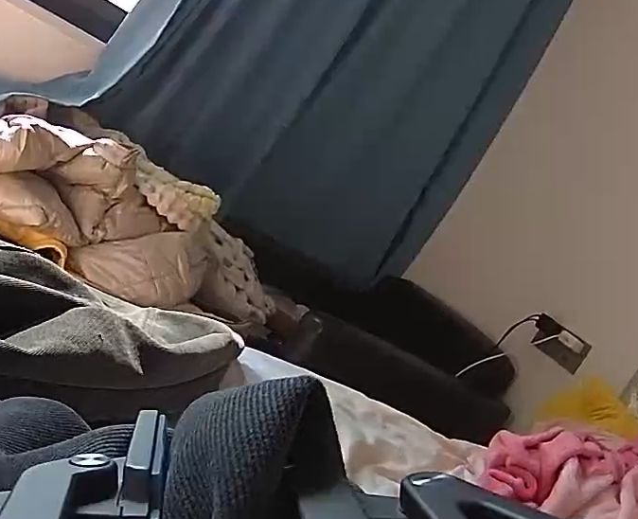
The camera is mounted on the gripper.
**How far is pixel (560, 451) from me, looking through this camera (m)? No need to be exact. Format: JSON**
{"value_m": 0.9}

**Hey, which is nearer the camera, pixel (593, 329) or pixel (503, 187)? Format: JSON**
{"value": "pixel (593, 329)"}

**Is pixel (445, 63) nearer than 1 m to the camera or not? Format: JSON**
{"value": false}

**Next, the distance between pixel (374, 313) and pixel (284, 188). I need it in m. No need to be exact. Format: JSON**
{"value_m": 0.5}

